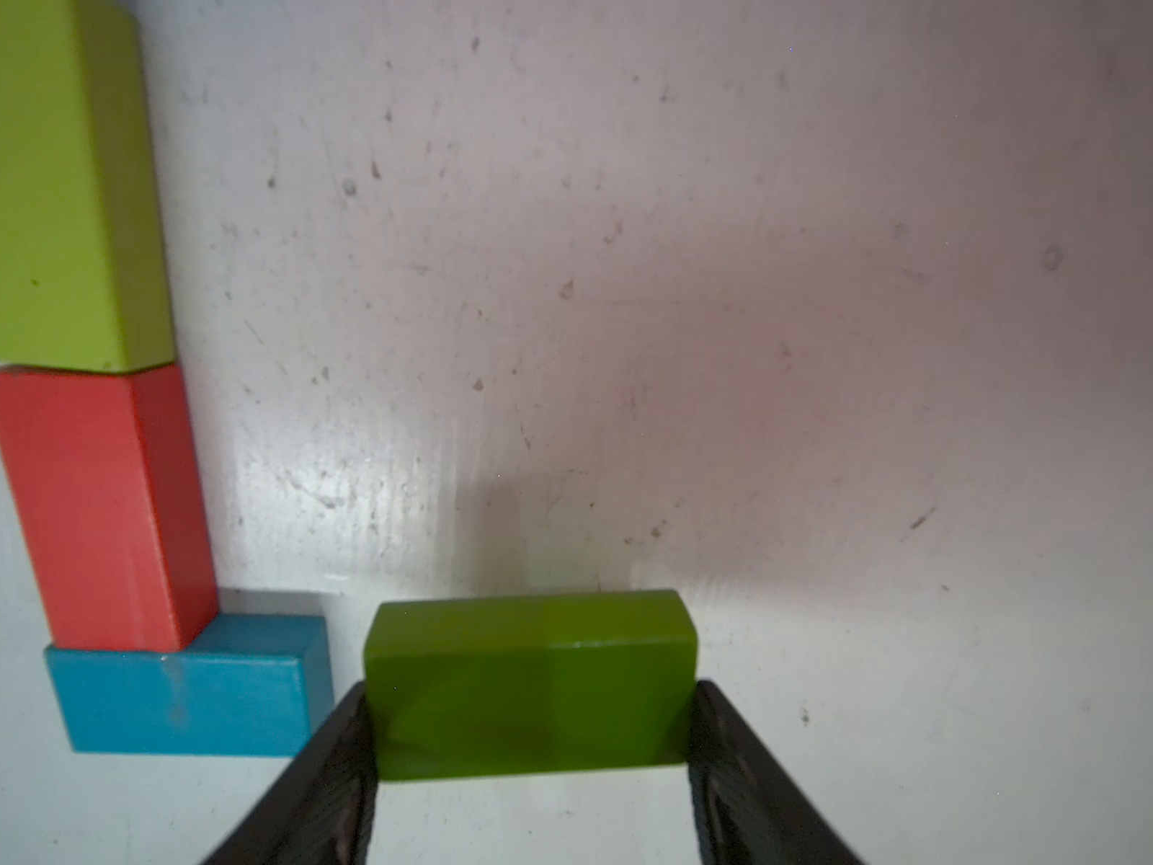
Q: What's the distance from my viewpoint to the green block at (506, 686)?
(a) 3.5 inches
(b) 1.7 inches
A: a
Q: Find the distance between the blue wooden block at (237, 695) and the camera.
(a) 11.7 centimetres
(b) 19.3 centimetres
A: a
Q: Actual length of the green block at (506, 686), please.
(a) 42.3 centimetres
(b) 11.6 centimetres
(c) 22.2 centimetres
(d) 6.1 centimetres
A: d
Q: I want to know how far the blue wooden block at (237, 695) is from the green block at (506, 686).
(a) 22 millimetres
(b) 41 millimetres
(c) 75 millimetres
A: c
